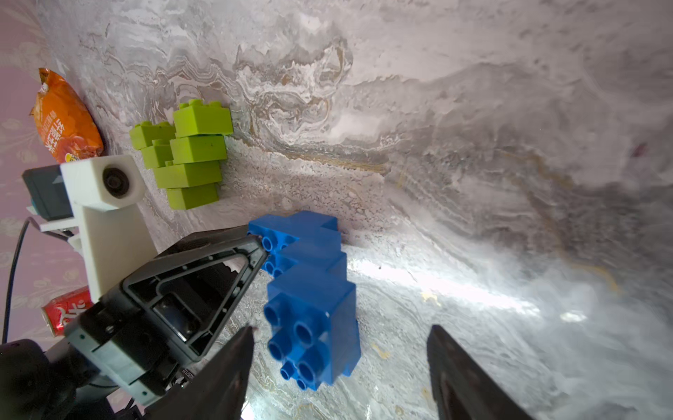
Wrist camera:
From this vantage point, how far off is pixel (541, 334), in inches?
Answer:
About 4.6 inches
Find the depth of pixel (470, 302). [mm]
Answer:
About 132 millimeters
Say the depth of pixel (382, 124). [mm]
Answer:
About 135 millimeters
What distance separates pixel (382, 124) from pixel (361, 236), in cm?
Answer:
About 6.9 centimeters
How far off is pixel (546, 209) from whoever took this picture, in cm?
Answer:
About 10.5 centimeters
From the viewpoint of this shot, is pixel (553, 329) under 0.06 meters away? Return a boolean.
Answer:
False
